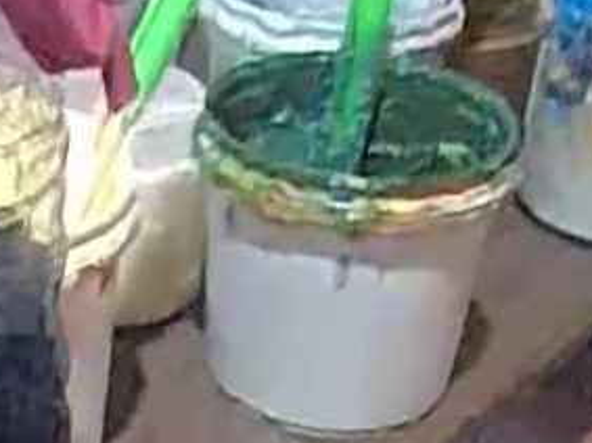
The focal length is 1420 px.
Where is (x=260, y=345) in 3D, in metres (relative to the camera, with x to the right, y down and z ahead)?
(-0.015, 0.052, 0.588)

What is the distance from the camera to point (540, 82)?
2.548ft

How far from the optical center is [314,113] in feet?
2.092

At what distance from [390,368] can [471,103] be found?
0.130 m

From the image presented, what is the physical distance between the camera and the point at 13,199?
1.107ft

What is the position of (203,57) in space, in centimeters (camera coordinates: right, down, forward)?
(-4.5, -8.0, 69.8)

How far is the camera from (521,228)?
0.765 metres

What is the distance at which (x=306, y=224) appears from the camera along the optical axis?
1.794 ft

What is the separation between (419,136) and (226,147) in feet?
0.409

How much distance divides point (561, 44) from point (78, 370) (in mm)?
354

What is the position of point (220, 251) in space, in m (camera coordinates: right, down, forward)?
(-0.031, 0.012, 0.584)

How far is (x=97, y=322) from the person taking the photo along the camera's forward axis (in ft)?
1.666

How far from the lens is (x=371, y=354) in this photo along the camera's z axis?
572mm

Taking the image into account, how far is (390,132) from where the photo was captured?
66.1cm

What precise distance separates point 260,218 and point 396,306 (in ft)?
0.208

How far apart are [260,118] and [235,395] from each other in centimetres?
12.2

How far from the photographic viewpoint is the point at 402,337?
569mm

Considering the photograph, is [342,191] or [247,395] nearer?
[342,191]

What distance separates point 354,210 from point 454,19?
226mm
